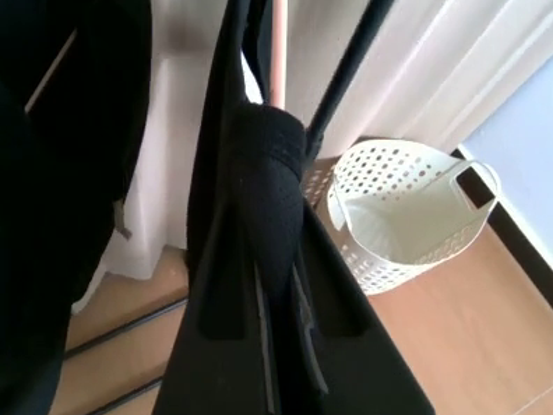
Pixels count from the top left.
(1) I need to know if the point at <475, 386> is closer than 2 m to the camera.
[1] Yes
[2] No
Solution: [1]
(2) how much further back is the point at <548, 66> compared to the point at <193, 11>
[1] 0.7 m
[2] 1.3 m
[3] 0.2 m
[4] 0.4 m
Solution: [1]
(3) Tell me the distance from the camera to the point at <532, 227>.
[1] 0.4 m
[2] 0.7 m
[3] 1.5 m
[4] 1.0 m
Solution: [3]
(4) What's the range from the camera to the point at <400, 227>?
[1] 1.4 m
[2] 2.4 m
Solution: [1]
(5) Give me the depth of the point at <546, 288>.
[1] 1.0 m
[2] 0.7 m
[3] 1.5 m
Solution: [3]
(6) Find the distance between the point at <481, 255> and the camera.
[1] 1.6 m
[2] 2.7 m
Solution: [1]
